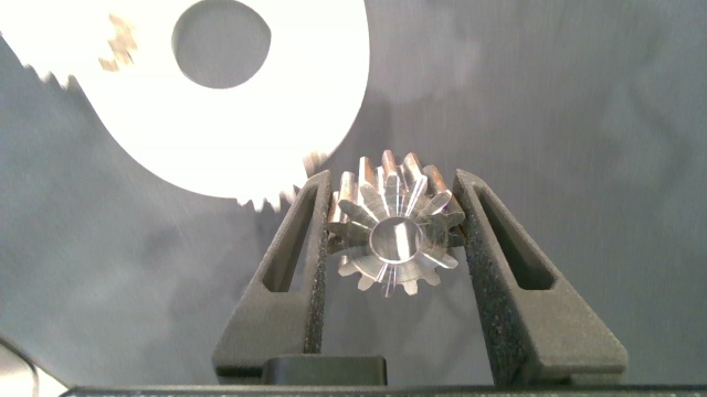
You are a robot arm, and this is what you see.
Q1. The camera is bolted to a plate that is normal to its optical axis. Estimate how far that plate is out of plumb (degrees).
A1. Approx. 77 degrees.

